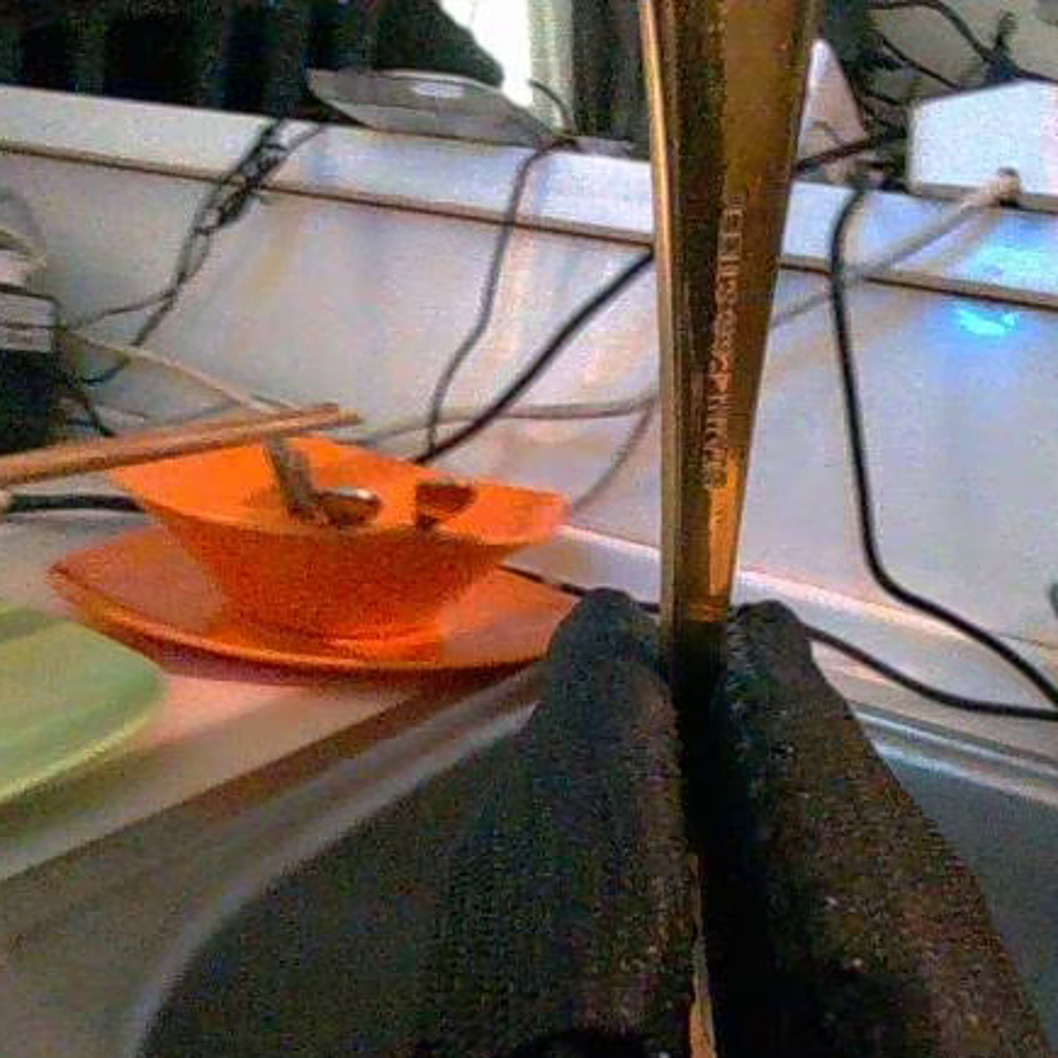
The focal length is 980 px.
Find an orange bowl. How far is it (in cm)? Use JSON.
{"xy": [370, 582], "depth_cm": 37.7}
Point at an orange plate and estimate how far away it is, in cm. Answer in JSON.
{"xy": [137, 582], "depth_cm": 40.1}
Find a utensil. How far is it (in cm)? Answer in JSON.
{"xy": [212, 436], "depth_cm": 29.0}
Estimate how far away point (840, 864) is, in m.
0.063
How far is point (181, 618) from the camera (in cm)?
37.6
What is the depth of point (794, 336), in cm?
49.8
